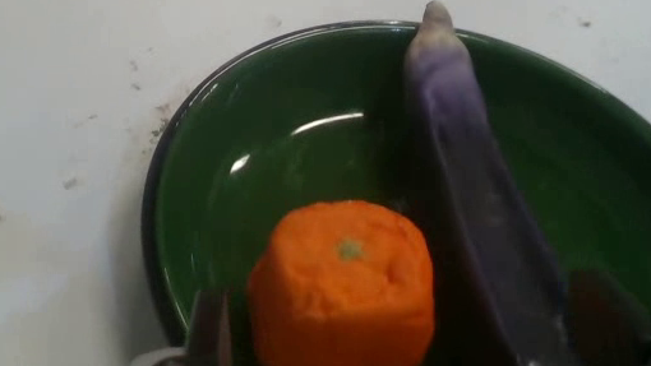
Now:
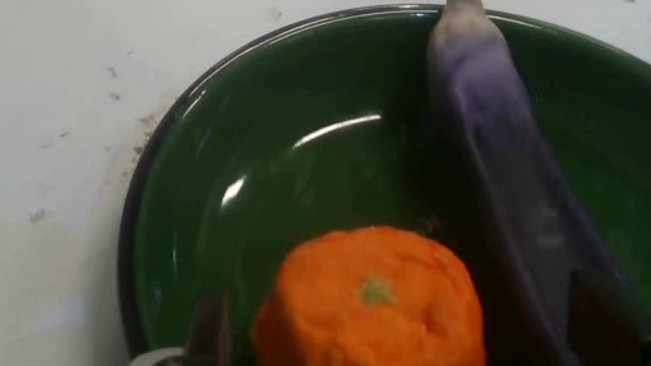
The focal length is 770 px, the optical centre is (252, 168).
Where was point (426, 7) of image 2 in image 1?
[406, 23]
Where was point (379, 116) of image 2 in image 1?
[362, 114]
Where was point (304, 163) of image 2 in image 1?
[295, 152]
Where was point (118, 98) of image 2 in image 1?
[138, 89]
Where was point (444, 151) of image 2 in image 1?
[414, 145]
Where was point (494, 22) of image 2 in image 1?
[461, 39]
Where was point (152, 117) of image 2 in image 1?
[167, 106]
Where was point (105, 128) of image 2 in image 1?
[127, 113]
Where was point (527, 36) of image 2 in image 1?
[488, 52]
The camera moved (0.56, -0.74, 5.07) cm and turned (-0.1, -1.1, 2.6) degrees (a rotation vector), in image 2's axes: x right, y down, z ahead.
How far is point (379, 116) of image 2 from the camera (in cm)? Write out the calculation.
Match in image 1: (362, 114)
Lens distortion: small
Without the rotation = (362, 114) rotated by (0.1, 1.1, -2.6) degrees = (375, 107)
Parallax in y = 107 − 116 = -9 px, too small to triangulate
Estimated depth ≈ 30.1 cm
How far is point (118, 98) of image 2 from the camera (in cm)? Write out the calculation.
Match in image 1: (138, 89)
Lens distortion: small
Without the rotation = (138, 89) rotated by (0.1, 1.1, -2.6) degrees = (150, 93)
Parallax in x = 150 − 118 = 32 px
Pixels from centre = 150 − 252 = -102 px
Depth = (focal length × move right − pixels from centre × move ahead) / parallax = (770 × 0.56 − (-102) × 5.07) / 32 = (431.2 − (-517.14)) / 32 = 948.34 / 32 = 29.6 cm
